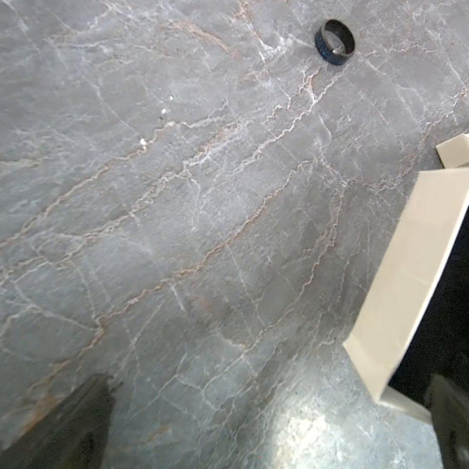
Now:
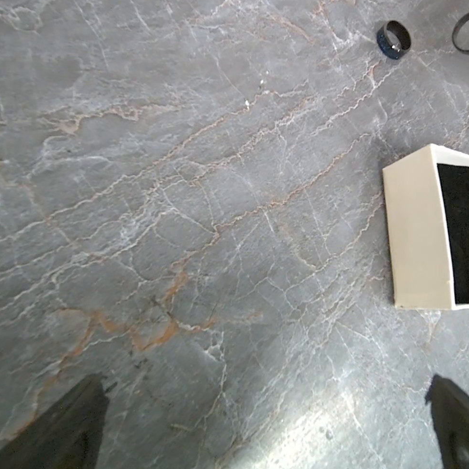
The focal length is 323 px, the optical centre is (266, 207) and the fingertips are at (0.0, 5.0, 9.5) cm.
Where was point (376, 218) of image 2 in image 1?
[322, 265]
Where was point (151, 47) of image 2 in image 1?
out of view
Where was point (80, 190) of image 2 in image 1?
out of view
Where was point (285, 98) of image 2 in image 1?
[196, 128]
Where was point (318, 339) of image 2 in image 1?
[251, 443]
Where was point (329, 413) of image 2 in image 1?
out of view
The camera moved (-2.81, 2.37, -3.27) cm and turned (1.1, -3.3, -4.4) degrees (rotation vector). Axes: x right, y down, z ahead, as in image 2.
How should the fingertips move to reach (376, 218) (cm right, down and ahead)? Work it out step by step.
Same point in image 1: (322, 265)
Lens distortion: small
With the camera's turn undone = (322, 265) rotated by (-1.1, 3.3, 4.4) degrees = (337, 277)
Parallax in y = 277 - 218 = 59 px
Pixels from centre = 277 - 207 = 70 px
Depth = (focal length * move down - pixels from centre * move ahead) / parallax = (323 * 2.37 - 70 * (-3.27)) / 59 = (765.51 - (-228.9)) / 59 = 994.41 / 59 = 16.9 cm
Right of the camera = (x - centre x) * depth / focal length = (376 - 266) * 16.9 / 323 = 5.8 cm
Down from the camera = (y - centre y) * depth / focal length = (218 - 207) * 16.9 / 323 = 0.6 cm
Offset = (right, down, depth) - fingertips = (5.8, 0.6, 16.9) - (0.0, 5.0, 9.5) = (5.8, -4.4, 7.4) cm
If I closed now, would that point be between the fingertips? no
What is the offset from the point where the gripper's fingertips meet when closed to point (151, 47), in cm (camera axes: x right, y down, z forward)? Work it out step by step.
Same point in image 1: out of view, so can't triangulate
Depth by eye ≈ 14.4 cm
Right of the camera ≈ -5.1 cm
Down from the camera ≈ -6.7 cm
Offset = (right, down, depth) - fingertips = (-5.1, -6.7, 14.4) - (0.0, 5.0, 9.5) = (-5.1, -11.7, 4.9) cm
If I closed now, would that point be between the fingertips? no
